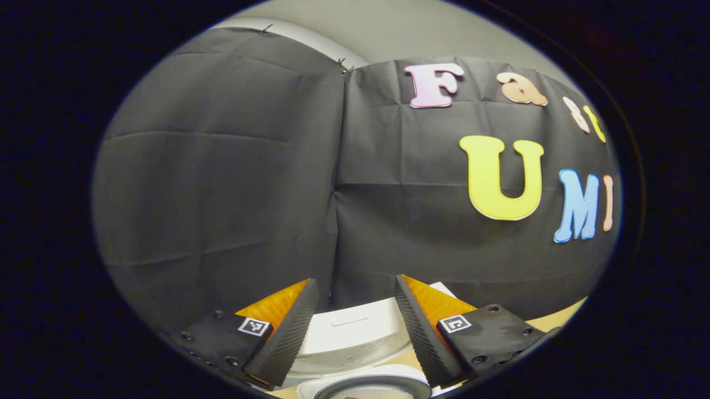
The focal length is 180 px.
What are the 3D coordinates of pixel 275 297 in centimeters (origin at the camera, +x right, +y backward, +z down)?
(-6.0, -10.3, 7.9)

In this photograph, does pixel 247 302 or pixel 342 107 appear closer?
pixel 247 302

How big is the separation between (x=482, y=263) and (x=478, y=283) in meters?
0.095

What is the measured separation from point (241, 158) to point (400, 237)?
2.165 feet

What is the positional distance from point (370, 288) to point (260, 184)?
0.667 meters

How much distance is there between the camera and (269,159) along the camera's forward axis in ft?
1.830

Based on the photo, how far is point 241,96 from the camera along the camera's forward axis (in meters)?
0.417

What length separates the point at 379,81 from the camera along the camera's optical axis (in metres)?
0.743

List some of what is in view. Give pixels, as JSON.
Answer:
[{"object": "rice cooker", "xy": [355, 338]}]

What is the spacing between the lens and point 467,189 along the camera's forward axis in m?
0.533

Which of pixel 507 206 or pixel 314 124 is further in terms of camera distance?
pixel 314 124

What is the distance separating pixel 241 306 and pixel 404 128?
1045 millimetres

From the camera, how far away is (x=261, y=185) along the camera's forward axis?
0.542m

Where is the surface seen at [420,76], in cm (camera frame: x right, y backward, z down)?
(31.5, -62.2, -71.4)

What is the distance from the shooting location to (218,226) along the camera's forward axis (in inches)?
16.81

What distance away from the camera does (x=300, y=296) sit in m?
0.112

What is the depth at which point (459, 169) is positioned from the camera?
553mm

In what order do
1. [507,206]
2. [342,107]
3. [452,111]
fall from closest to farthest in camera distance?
1. [507,206]
2. [452,111]
3. [342,107]
